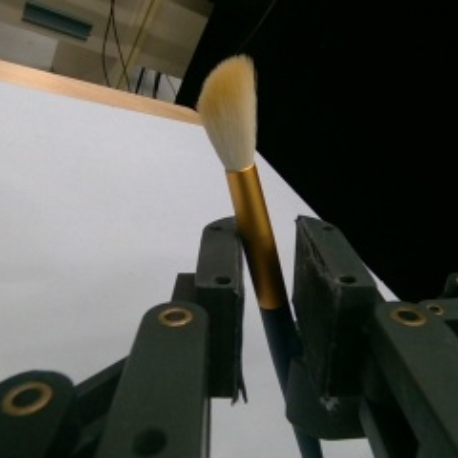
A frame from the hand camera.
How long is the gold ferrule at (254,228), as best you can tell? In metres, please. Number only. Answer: 0.032
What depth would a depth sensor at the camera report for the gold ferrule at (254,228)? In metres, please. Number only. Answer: 0.080
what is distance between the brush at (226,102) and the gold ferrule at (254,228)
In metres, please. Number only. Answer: 0.024
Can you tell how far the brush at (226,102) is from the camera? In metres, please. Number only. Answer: 0.075
